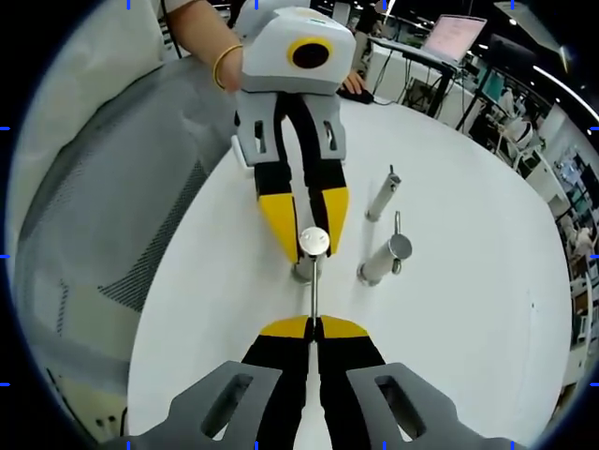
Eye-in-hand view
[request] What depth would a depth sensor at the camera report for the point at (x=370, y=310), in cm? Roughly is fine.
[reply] Around 16 cm
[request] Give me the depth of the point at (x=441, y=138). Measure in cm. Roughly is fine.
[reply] Around 35 cm
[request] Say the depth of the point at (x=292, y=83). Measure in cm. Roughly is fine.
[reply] Around 11 cm
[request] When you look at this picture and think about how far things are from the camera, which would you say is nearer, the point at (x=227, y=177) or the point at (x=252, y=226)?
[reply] The point at (x=252, y=226)
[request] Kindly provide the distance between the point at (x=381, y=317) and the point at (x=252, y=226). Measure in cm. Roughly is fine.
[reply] Around 15 cm
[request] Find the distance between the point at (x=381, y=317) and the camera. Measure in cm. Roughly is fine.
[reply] Around 16 cm
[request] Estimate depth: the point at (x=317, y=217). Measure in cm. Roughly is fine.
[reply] Around 14 cm
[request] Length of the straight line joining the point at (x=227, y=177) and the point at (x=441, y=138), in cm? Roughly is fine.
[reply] Around 45 cm
